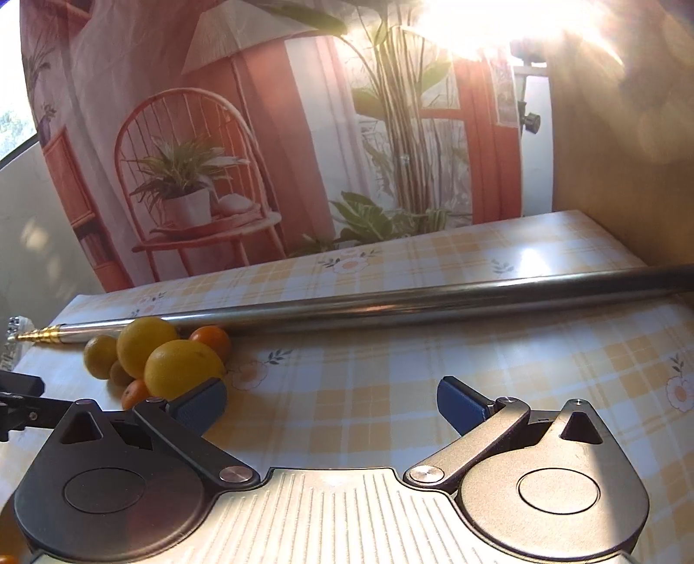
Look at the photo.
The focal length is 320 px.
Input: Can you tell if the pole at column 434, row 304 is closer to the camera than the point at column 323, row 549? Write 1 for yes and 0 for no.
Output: 0
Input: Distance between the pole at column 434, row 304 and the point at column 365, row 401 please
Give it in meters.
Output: 0.086 m
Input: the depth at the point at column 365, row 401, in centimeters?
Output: 20.0 cm
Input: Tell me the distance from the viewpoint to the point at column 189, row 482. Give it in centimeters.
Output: 5.0 cm
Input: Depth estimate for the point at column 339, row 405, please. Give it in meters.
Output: 0.202 m
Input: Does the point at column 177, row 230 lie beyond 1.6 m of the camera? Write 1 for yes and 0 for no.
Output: 0
